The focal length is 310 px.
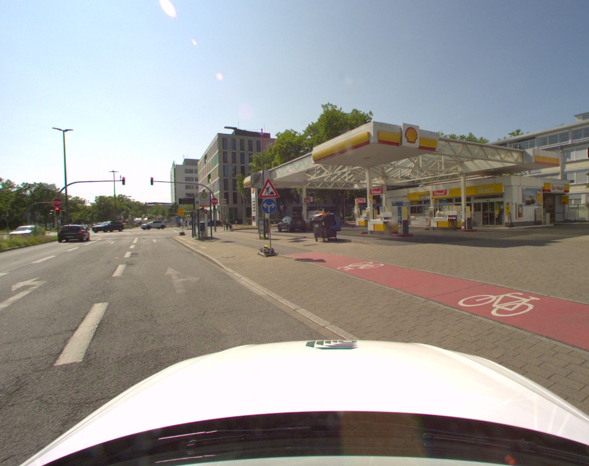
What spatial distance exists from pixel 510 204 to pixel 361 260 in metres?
21.5

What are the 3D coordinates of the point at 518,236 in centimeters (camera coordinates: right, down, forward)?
(1301, 19, 1675)

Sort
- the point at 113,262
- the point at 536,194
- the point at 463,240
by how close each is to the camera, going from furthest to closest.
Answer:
the point at 536,194, the point at 463,240, the point at 113,262

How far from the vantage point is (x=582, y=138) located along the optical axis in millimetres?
34596

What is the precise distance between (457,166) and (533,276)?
974 inches

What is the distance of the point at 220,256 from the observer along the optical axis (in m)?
13.3

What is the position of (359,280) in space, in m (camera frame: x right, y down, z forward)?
(1.55, 1.08, 7.16)

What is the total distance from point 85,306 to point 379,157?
1678cm

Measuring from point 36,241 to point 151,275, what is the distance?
2240cm

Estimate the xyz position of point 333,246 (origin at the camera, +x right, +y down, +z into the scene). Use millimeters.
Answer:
(1867, 612, 14206)

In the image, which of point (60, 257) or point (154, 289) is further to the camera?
point (60, 257)

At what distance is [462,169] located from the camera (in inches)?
1056

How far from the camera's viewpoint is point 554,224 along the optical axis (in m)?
25.5

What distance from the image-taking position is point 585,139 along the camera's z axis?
112 feet

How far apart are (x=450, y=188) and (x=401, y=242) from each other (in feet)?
59.3

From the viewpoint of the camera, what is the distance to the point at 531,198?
25217 millimetres

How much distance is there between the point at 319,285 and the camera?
6937mm

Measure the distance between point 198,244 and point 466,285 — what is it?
58.5 ft

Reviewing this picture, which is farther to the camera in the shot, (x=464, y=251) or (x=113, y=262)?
(x=113, y=262)

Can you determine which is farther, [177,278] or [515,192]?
[515,192]

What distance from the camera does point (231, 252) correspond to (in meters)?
14.6

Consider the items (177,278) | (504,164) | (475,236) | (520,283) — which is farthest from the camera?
(504,164)

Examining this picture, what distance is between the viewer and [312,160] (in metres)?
20.9
